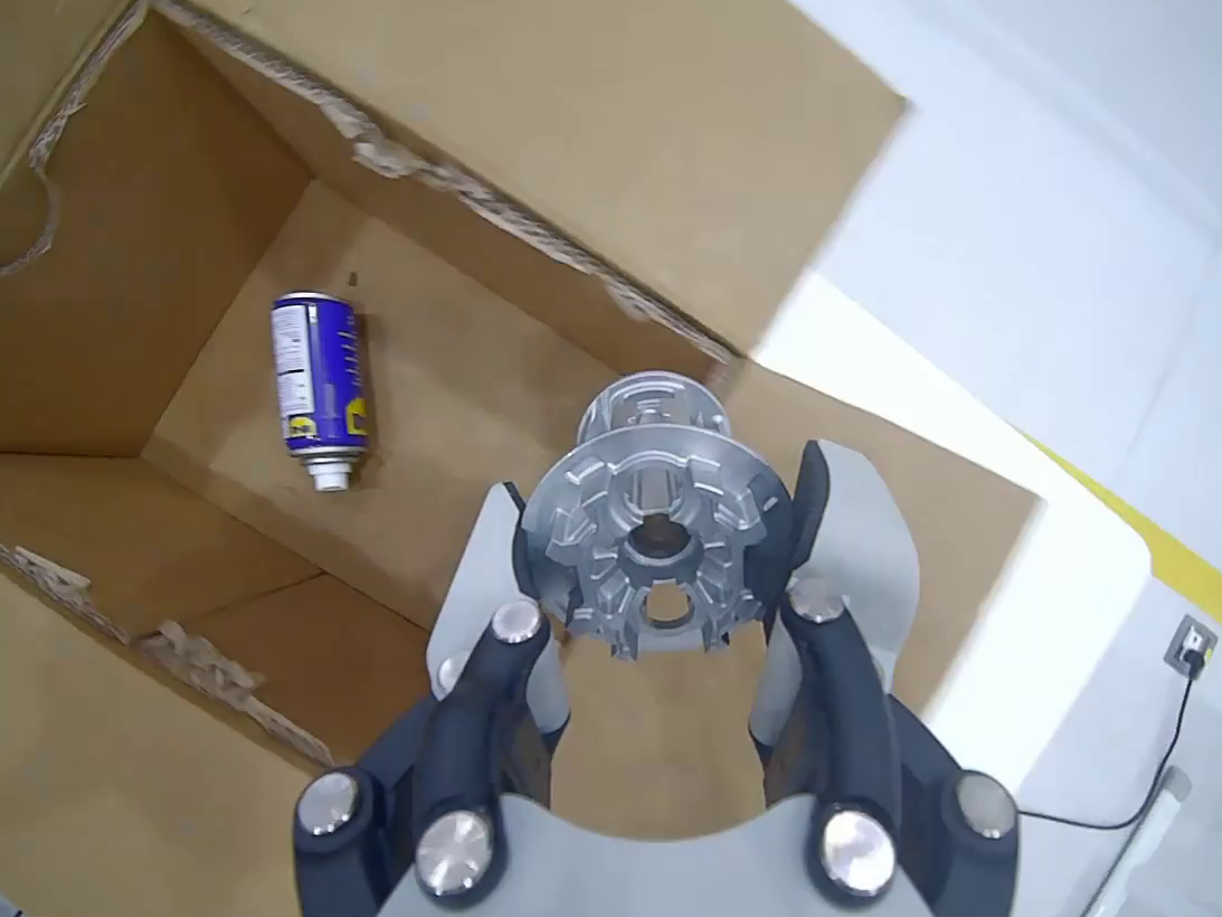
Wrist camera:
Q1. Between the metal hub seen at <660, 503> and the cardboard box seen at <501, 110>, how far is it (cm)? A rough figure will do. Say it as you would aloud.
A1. nineteen centimetres

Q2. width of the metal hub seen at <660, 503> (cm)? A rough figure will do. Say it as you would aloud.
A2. four centimetres

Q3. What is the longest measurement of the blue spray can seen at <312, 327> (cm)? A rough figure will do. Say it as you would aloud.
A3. twelve centimetres

